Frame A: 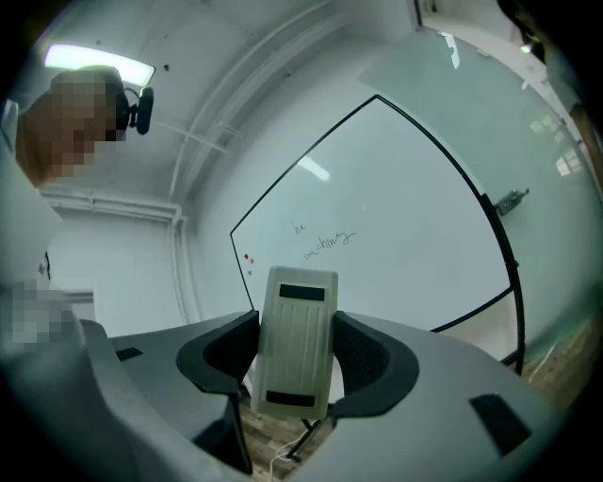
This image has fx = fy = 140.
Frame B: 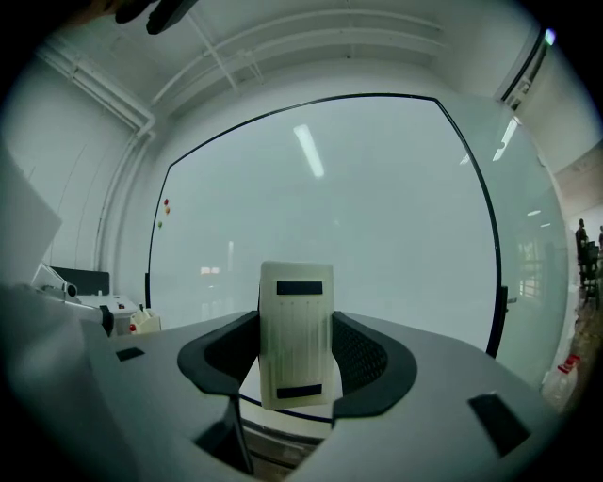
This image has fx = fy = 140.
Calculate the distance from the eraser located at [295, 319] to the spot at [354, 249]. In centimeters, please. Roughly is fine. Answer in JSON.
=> {"answer_cm": 19}
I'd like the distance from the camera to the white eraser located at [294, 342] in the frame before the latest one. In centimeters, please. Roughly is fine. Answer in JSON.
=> {"answer_cm": 8}
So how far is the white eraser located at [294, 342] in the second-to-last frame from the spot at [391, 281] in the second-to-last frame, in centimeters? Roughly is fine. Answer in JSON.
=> {"answer_cm": 47}
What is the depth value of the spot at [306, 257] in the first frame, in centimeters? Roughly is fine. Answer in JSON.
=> {"answer_cm": 62}
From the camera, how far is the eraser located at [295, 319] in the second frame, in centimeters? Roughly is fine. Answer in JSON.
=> {"answer_cm": 10}
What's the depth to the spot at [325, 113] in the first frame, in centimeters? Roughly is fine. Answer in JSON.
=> {"answer_cm": 98}
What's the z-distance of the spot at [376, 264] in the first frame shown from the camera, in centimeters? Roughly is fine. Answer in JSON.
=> {"answer_cm": 46}
